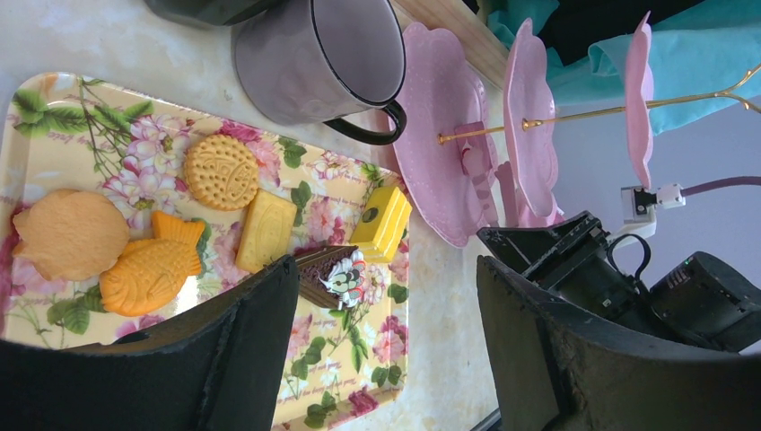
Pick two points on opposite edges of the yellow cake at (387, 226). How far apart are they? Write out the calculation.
Real size ≈ 4.0 cm
Edge pixels: (362, 215), (402, 233)
Size in pixels = √((402 − 362)² + (233 − 215)²) = 44 px
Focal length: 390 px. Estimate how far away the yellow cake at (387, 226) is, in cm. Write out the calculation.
Depth = focal length × real size / size in pixels = 390 × 4.0 / 44 = 35.5 cm
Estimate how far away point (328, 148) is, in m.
0.332
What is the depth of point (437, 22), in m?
0.451
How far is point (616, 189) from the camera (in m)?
0.727
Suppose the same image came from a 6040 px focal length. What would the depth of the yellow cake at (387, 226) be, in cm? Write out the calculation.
Depth = focal length × real size / size in pixels = 6040 × 4.0 / 44 = 549.1 cm
